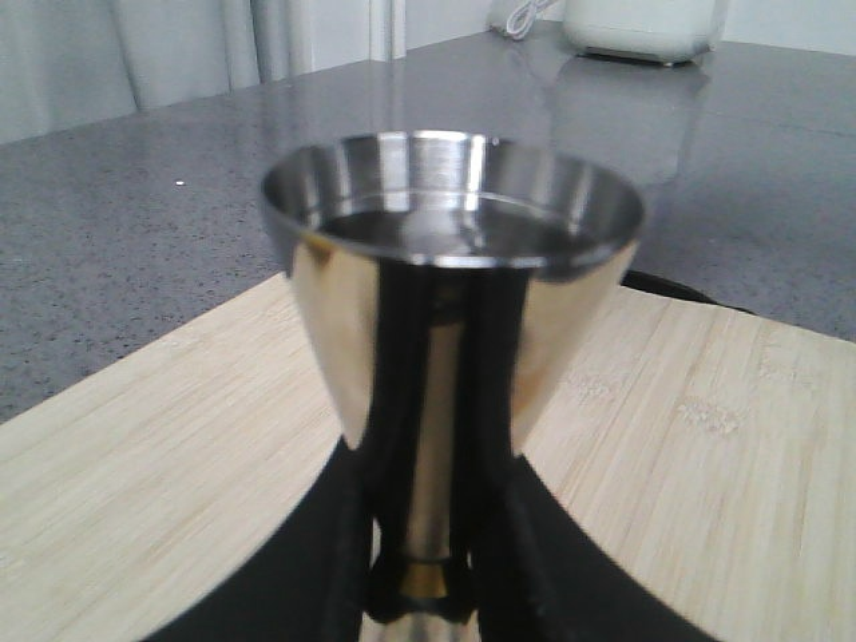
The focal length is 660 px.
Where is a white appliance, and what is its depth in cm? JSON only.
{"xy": [666, 32], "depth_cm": 85.9}
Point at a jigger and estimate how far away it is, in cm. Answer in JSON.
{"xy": [452, 260], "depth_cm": 6.2}
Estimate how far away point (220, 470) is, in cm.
19.7
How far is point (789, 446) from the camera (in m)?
0.216
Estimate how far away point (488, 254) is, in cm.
9.7
